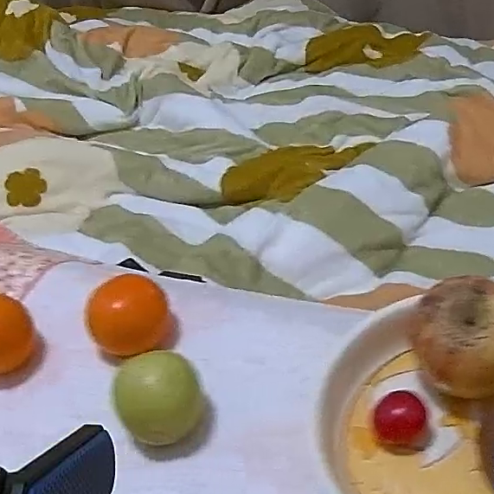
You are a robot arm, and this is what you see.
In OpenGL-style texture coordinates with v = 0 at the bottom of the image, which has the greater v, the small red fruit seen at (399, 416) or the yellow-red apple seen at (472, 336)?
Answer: the yellow-red apple
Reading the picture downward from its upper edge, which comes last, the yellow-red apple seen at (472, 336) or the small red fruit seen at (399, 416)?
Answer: the small red fruit
